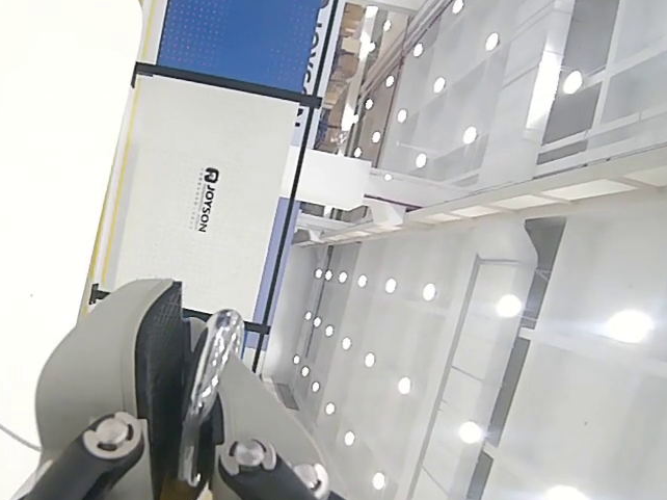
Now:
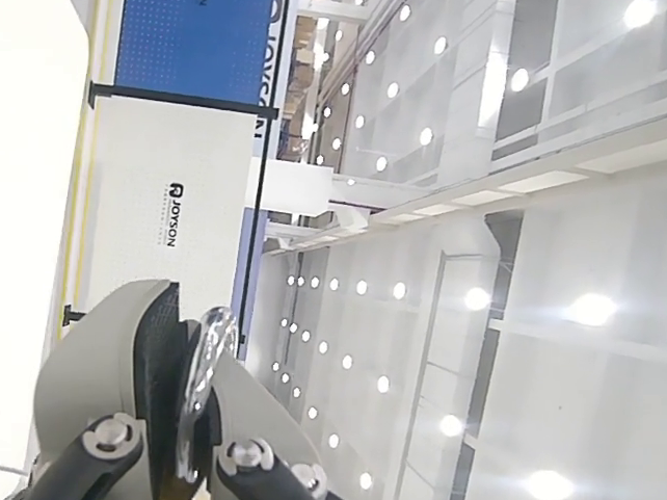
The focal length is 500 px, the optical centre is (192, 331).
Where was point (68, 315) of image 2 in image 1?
[94, 293]
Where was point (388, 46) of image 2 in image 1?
[437, 39]
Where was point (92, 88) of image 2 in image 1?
[136, 66]
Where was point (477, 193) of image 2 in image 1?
[518, 197]
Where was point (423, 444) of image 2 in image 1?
[440, 449]
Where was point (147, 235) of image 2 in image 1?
[179, 219]
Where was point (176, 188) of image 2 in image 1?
[211, 173]
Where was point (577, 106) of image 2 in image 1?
[630, 114]
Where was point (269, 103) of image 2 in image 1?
[312, 91]
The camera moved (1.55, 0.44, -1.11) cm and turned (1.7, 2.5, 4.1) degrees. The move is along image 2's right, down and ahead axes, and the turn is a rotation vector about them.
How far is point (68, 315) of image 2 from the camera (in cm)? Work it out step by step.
Match in image 1: (94, 293)
Lens distortion: small
Corrected for the turn = (94, 293) rotated by (-1.7, -2.5, -4.1) degrees = (69, 316)
Shift in x = 69 − 68 = 1 px, too small to triangulate
Depth ≈ 314.8 cm
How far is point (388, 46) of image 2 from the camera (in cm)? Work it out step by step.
Match in image 1: (437, 39)
Lens distortion: too large to triangulate
Depth ≈ 870.3 cm
